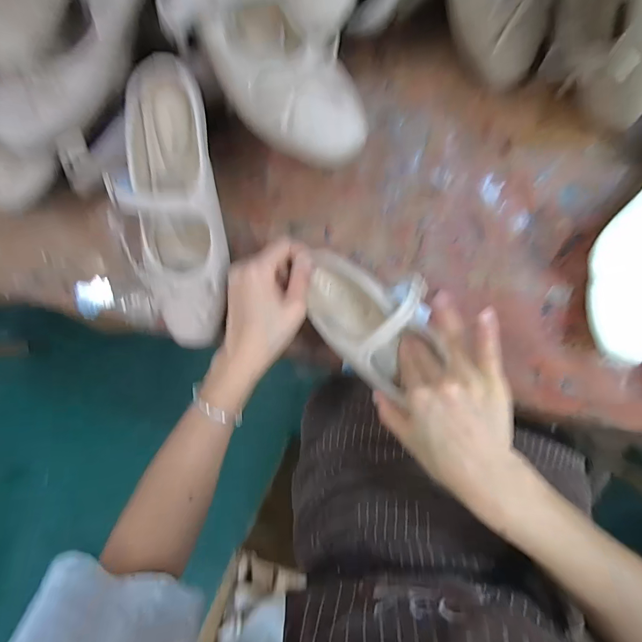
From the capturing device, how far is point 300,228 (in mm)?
392

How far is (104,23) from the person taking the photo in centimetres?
27.7

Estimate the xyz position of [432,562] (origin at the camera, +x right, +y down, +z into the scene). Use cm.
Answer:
(9.9, 21.5, 33.8)

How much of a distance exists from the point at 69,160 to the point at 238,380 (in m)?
0.24

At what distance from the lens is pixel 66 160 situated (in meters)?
0.33

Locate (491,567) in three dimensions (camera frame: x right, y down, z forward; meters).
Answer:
(0.149, 0.215, 0.332)

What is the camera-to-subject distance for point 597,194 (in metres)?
0.37

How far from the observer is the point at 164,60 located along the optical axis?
303 mm

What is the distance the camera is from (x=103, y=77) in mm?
301

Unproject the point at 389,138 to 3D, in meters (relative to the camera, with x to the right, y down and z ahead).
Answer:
(0.069, -0.182, 0.379)

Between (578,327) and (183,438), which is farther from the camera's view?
(578,327)

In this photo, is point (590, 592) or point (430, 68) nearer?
point (590, 592)

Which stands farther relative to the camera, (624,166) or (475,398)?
(624,166)

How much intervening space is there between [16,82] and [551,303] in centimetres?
50.0

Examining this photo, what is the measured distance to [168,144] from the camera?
0.34 meters

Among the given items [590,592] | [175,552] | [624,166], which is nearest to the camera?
[590,592]

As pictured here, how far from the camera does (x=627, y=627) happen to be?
0.849ft

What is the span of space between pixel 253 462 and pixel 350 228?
833 millimetres

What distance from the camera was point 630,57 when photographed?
27.6cm

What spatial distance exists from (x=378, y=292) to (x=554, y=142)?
0.741 ft

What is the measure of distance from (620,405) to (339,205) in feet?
1.13

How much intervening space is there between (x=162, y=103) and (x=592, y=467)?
42.87 inches

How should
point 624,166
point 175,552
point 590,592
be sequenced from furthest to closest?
point 624,166
point 175,552
point 590,592
